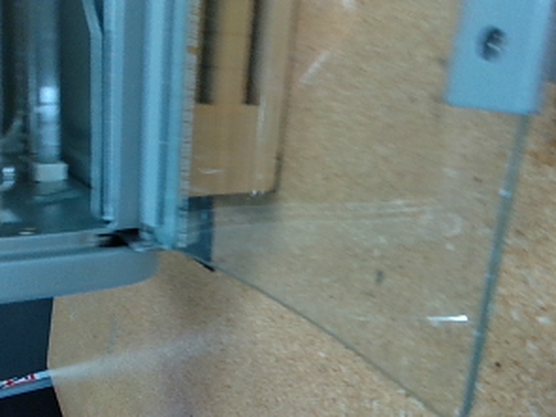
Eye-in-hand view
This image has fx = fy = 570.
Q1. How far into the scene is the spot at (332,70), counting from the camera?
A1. 25.6 centimetres.

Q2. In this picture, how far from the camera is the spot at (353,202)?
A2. I'd say 24.9 centimetres.

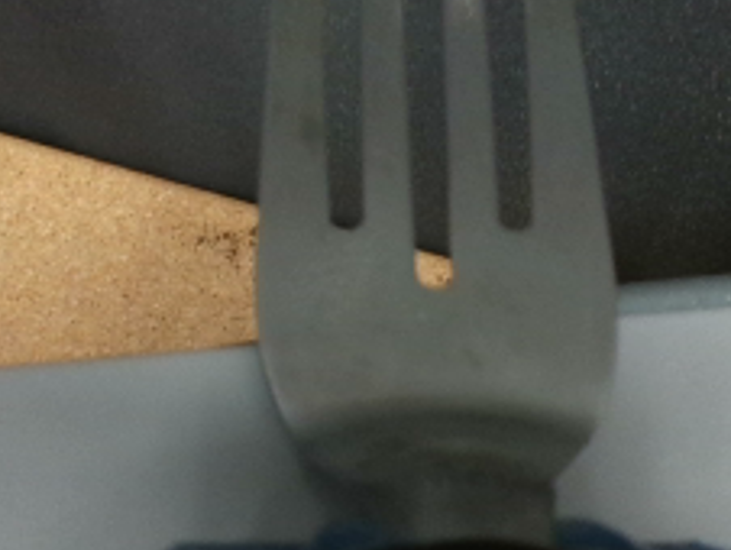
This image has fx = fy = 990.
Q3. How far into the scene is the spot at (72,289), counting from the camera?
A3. 38.4 centimetres.

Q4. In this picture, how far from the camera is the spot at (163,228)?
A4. I'd say 39.6 centimetres.

